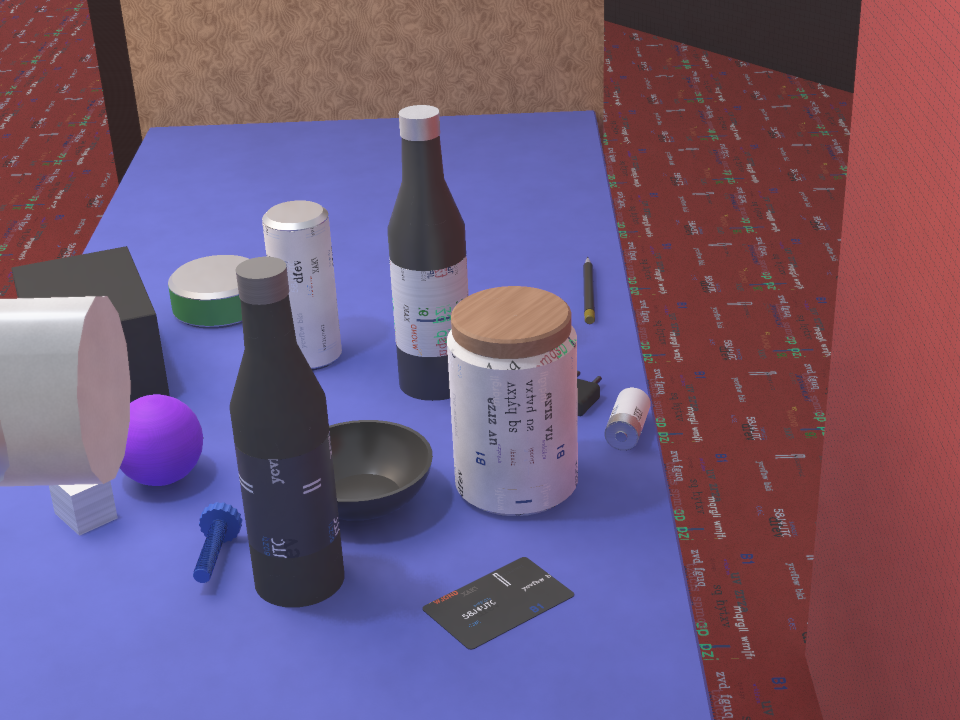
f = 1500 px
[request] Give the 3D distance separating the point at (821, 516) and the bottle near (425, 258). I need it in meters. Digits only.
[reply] 1.075
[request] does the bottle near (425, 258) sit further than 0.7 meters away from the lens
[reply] Yes.
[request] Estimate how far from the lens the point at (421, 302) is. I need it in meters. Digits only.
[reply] 1.151
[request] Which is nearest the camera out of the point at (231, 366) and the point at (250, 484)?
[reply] point at (250, 484)
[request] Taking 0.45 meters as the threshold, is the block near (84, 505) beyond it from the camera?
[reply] Yes.
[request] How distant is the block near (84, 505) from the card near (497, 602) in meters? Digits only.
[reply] 0.303
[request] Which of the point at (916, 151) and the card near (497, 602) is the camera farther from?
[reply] point at (916, 151)
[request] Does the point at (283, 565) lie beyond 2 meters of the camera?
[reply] No.
